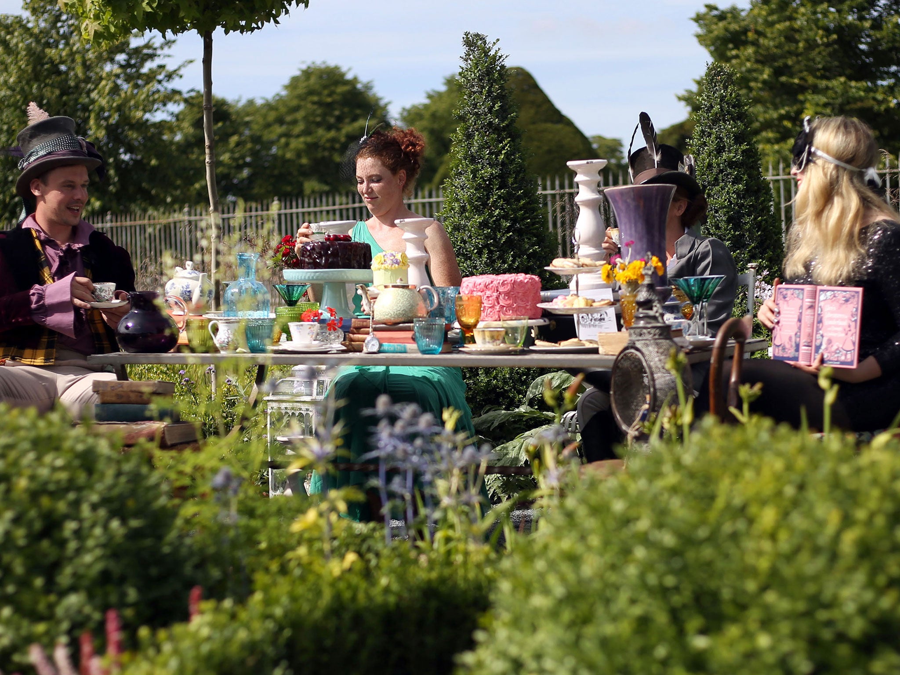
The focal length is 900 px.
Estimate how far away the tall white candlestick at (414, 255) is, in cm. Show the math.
Opposite edges: (416, 217), (416, 285)
Physical span ≈ 25.4 cm
Apparent span = 285 - 217 = 68 px
Distance = focal length × physical span / apparent span = 900 × 25.4 / 68 = 336.2 cm
